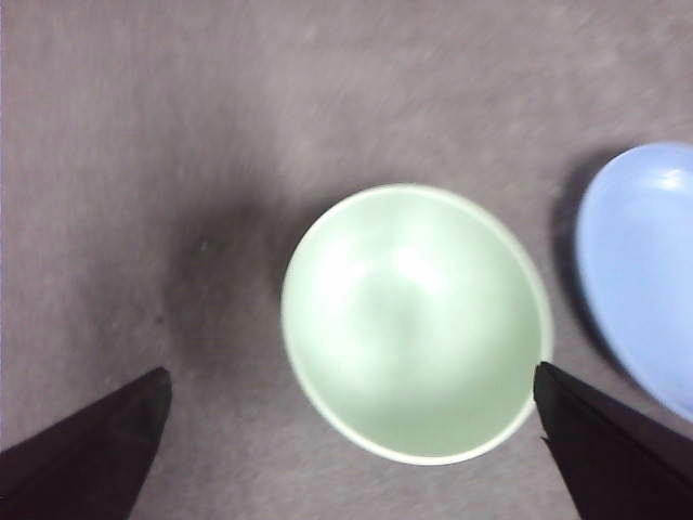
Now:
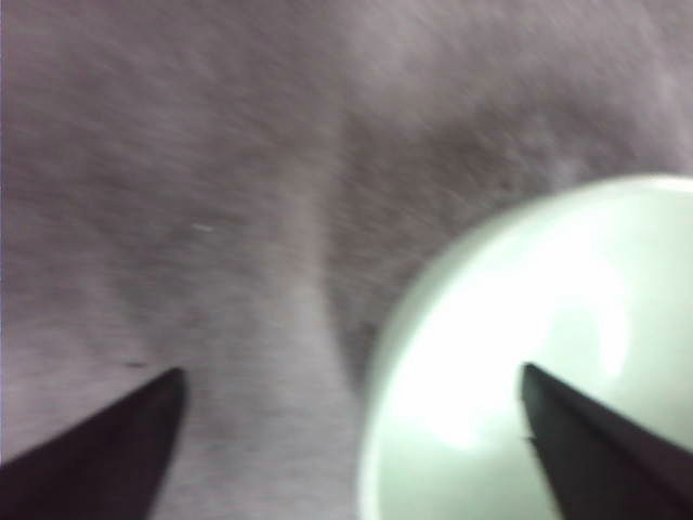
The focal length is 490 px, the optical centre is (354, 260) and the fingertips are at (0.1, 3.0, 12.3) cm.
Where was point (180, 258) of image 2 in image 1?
[188, 261]
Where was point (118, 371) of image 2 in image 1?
[150, 323]
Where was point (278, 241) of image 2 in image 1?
[244, 255]
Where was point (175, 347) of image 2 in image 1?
[183, 309]
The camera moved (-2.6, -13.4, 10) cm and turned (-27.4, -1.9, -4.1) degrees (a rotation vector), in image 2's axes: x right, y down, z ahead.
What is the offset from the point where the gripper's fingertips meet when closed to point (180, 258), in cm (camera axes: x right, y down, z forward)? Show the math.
Match in image 1: (188, 261)
Lens distortion: small
Corrected for the turn = (188, 261) rotated by (27.4, 1.9, 4.1) degrees = (195, -5)
Shift in y = -5 - 258 = -263 px
Pixels from centre = -5 - 260 = -265 px
Depth = (focal length × move down - pixels from centre × move ahead) / shift = (490 × (-13.4) - (-265) × 10) / (-263) = (-6566 - (-2650)) / (-263) = -3916 / (-263) = 14.9 cm
Right of the camera = (x - centre x) × depth / focal length = (180 - 354) × 14.9 / 490 = -5.3 cm
Down from the camera = (y - centre y) × depth / focal length = (258 - 260) × 14.9 / 490 = -0.1 cm
From the fingertips = (right, down, depth) - fingertips = (-5.3, -0.1, 14.9) - (0.1, 3.0, 12.3) = (-5.4, -3.1, 2.6) cm
Between the fingers? no
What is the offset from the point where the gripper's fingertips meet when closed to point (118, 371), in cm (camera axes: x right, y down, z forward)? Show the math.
Match in image 1: (150, 323)
Lens distortion: small
Corrected for the turn = (150, 323) rotated by (27.4, 1.9, 4.1) degrees = (162, 66)
Shift in y = 66 - 371 = -305 px
Pixels from centre = 66 - 260 = -194 px
Depth = (focal length × move down - pixels from centre × move ahead) / shift = (490 × (-13.4) - (-194) × 10) / (-305) = (-6566 - (-1940)) / (-305) = -4626 / (-305) = 15.2 cm
Right of the camera = (x - centre x) × depth / focal length = (118 - 354) × 15.2 / 490 = -7.3 cm
Down from the camera = (y - centre y) × depth / focal length = (371 - 260) × 15.2 / 490 = 3.4 cm
From the fingertips = (right, down, depth) - fingertips = (-7.3, 3.4, 15.2) - (0.1, 3.0, 12.3) = (-7.4, 0.4, 2.9) cm
Between the fingers? no
